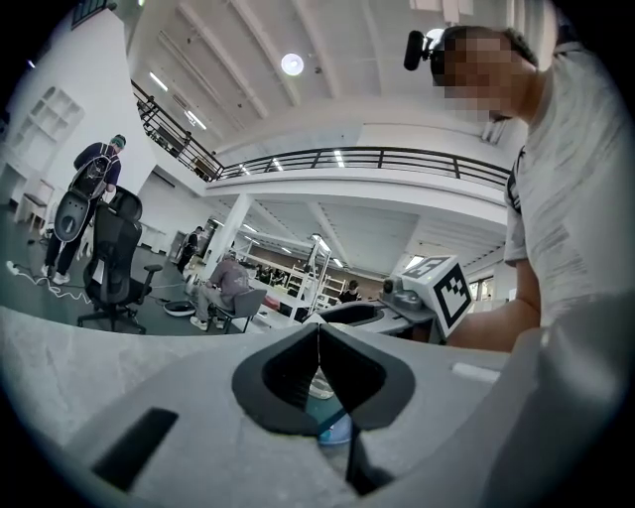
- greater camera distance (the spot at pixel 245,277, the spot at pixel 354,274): the spot at pixel 354,274
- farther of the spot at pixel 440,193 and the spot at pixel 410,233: the spot at pixel 410,233
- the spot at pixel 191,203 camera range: 14.7 ft
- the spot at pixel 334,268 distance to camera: 21.7 ft
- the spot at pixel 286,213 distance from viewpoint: 14.4 ft
